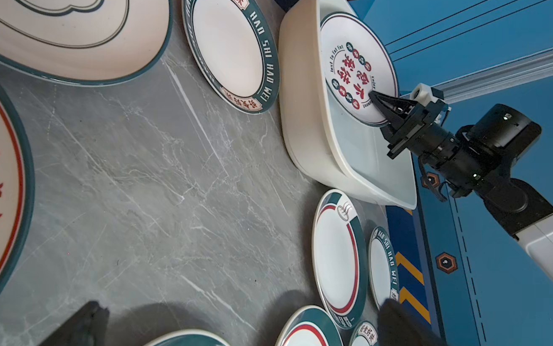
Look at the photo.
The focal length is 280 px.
Identify the one closer to the camera: point [14, 133] or point [357, 75].
Answer: Point [14, 133]
How far off is point [353, 46] from whoever took this picture?
Answer: Roughly 536 mm
Using depth, how far is point [353, 46] from point [357, 75]?
Answer: Roughly 54 mm
